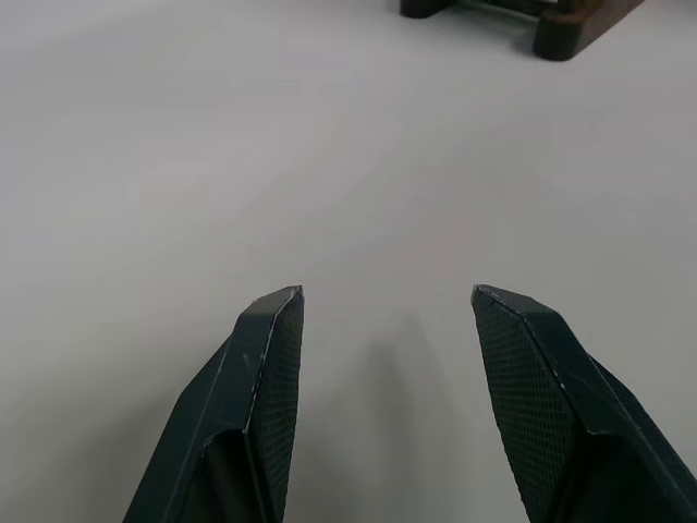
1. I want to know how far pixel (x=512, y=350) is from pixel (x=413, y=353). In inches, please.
Roughly 1.9 inches.
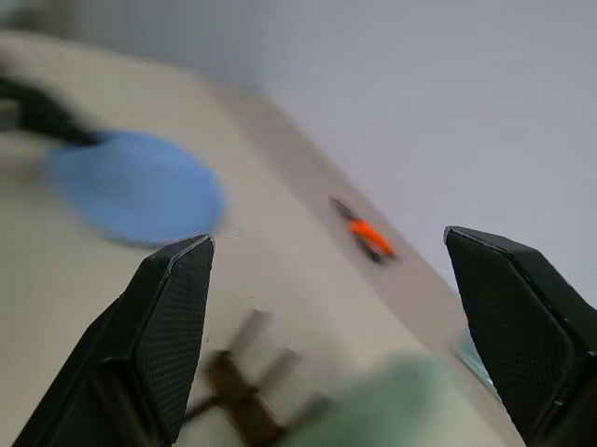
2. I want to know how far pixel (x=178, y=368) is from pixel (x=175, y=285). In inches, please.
Roughly 0.7 inches.
